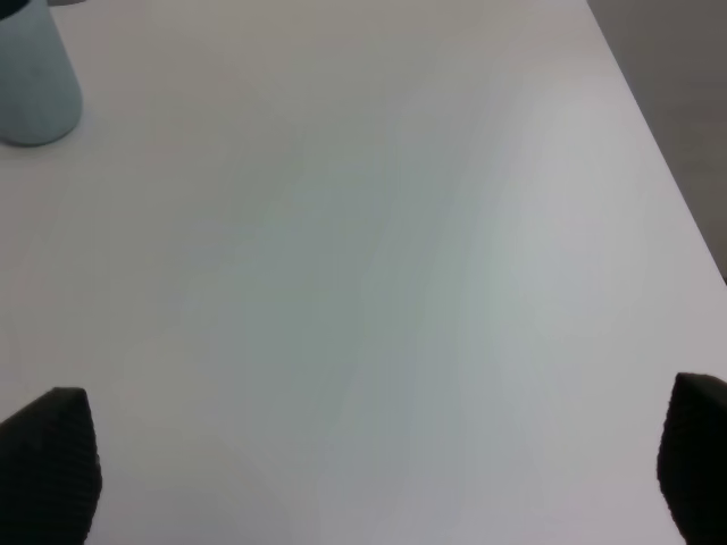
the point at (496,400) depth estimate (centimetres) = 39.2
depth of the point at (224,386) (centimetres) = 38.5
viewer distance to the teal cup seen at (35,80) (centimetres) = 45.3
distance from camera to the point at (72,144) (centimetres) = 49.5
camera-to-point at (187,253) distance (centimetres) = 44.1
camera depth of the point at (184,166) (centimetres) = 49.0
depth at the point at (173,151) (centimetres) = 49.8
